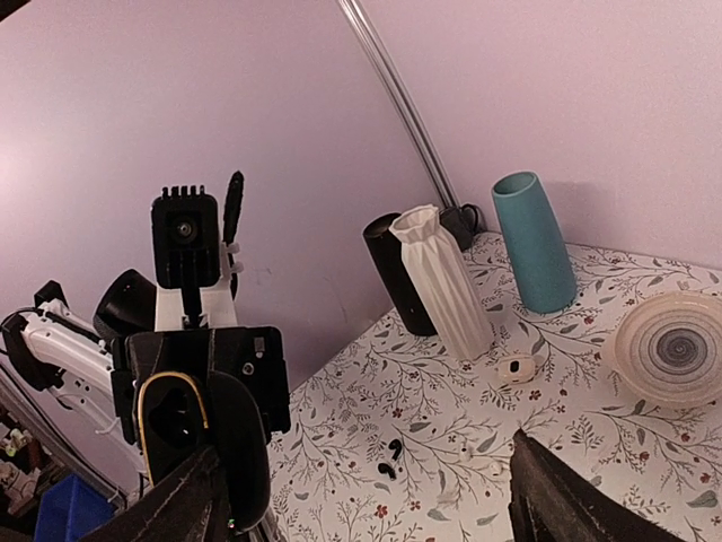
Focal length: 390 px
Find the distance between the swirl-patterned plate at (x=678, y=346) and the camera. (Unit: cm) 36.9 cm
Which is at less depth: the case at (x=169, y=418) or the point at (x=305, y=154)? the case at (x=169, y=418)
between the white ribbed vase at (x=440, y=288) and the black cylinder at (x=389, y=271) which is further from camera the black cylinder
At what distance from the camera does the point at (x=86, y=374) appear (cm)? 30.6 cm
Distance of the teal vase at (x=536, y=244) from camera < 40 cm? Answer yes or no. no
